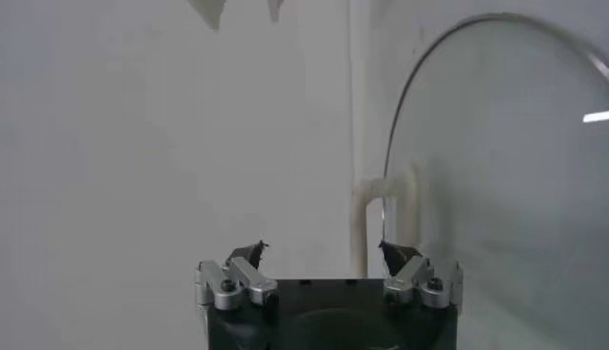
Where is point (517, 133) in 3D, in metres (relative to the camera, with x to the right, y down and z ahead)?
(0.114, -0.023, 0.168)

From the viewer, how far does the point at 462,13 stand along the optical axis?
212 millimetres

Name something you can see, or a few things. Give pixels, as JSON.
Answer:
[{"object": "handle", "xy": [382, 205]}]

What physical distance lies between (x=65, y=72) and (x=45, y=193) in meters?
0.208

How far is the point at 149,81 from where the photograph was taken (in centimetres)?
53.9

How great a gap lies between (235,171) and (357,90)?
0.827 ft

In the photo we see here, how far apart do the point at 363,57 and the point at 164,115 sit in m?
0.350

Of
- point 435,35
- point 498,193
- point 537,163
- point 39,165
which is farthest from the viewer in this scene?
point 39,165

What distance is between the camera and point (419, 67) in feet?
0.927

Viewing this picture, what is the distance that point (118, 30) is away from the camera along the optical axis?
1.738ft

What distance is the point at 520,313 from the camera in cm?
17.0

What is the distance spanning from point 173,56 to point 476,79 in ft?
1.650

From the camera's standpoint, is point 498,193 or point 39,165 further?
point 39,165

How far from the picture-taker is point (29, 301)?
0.529 m

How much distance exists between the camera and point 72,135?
52.9cm

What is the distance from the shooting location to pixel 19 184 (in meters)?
0.523

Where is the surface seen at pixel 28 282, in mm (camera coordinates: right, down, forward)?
(-473, 181, 528)

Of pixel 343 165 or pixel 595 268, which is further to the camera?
pixel 343 165
